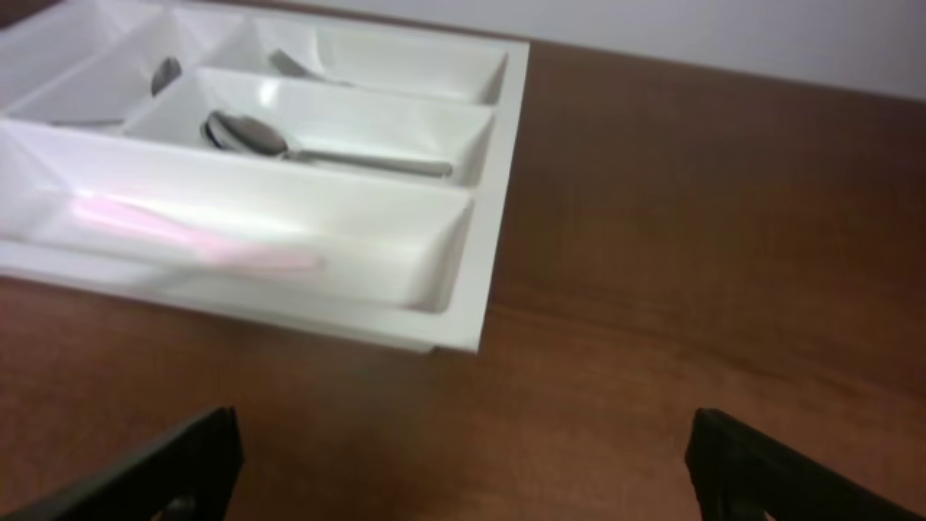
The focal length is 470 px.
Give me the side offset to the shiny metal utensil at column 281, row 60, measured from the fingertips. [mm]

172mm left

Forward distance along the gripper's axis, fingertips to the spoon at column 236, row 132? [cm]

about 28.5cm

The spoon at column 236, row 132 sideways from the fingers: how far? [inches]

6.6in left

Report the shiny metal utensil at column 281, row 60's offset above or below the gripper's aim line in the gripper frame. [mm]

59mm up

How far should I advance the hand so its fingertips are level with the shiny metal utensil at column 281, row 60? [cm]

about 41.1cm

